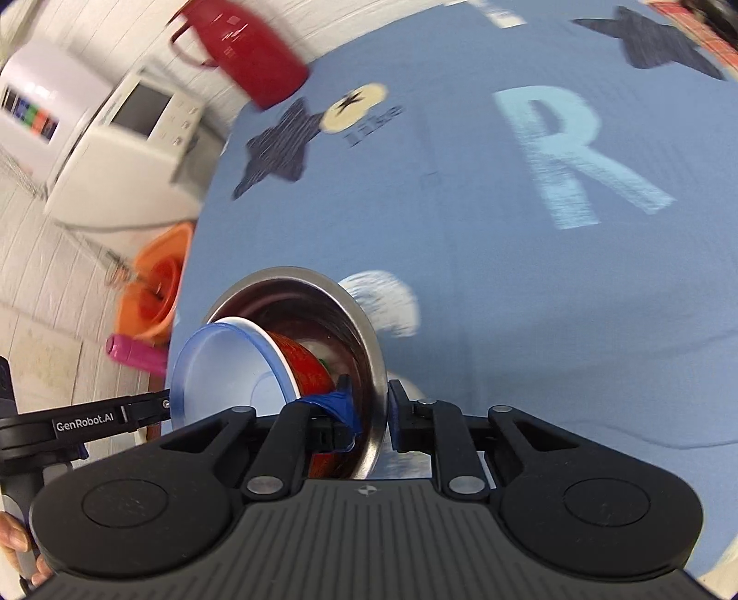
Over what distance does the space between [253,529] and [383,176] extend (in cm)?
35.9

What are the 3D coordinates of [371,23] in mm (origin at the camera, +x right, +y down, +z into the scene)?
(5, -567, 537)

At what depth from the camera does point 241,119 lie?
655 mm

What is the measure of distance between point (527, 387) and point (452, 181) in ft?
0.66

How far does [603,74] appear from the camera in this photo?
263 mm

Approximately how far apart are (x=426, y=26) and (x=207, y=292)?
1.899ft

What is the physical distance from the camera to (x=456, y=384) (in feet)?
0.80

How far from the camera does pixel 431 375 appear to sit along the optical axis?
10.07 inches

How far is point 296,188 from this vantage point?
427 mm

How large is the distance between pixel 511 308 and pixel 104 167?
77.8 cm

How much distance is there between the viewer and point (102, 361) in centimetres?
77.9

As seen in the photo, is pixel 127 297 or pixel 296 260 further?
pixel 127 297

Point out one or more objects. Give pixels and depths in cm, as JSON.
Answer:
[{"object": "white appliance", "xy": [138, 133], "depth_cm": 51.4}, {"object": "orange basin", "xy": [157, 286], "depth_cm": 75.5}, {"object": "red jug", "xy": [249, 51], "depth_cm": 48.8}, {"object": "blue tablecloth", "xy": [461, 231], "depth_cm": 28.6}, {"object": "steel bowl", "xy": [300, 291], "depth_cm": 16.4}]

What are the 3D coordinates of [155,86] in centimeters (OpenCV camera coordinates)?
(-48.5, -48.9, 55.8)

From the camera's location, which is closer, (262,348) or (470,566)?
(470,566)

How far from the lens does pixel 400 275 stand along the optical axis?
0.30 metres

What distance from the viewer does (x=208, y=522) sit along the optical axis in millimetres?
44

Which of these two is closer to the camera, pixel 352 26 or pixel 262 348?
pixel 262 348
